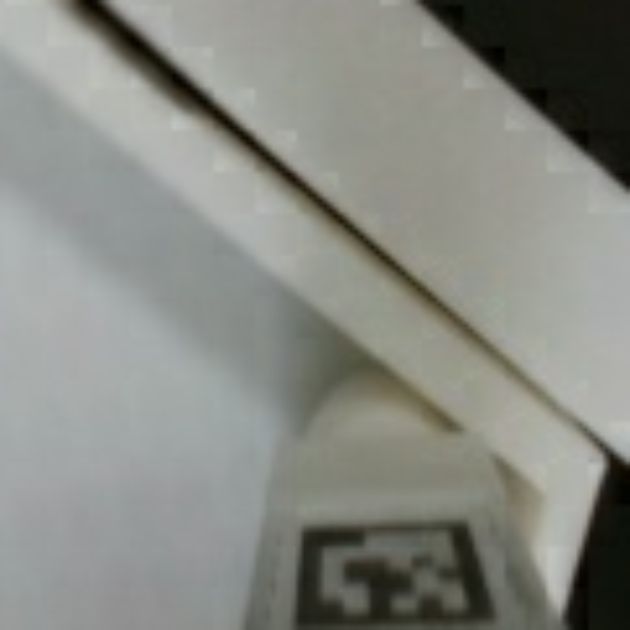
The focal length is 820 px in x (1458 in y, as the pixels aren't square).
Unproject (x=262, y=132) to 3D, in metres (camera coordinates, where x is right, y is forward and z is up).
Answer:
(-0.008, 0.120, 0.015)

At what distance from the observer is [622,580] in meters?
0.151

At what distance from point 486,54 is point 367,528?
73 millimetres

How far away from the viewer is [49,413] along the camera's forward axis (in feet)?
0.493

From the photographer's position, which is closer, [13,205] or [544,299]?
[544,299]

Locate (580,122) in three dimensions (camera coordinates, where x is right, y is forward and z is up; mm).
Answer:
(47, 145, 19)

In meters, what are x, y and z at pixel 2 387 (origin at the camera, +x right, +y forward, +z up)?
(-0.056, 0.150, -0.007)

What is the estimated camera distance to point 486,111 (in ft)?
0.392

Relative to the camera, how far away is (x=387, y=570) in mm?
82

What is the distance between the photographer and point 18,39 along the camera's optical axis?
4.74 inches

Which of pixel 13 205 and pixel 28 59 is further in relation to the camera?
pixel 13 205

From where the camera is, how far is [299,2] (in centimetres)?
11.9

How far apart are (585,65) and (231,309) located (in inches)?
2.66

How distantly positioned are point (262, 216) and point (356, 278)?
1.5 cm

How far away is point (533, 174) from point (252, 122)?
0.136ft

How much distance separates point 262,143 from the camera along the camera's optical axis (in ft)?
0.401

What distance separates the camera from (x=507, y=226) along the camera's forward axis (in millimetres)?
120

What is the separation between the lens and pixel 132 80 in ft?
0.393

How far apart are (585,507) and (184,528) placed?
0.232 ft

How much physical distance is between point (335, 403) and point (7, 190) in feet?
0.203
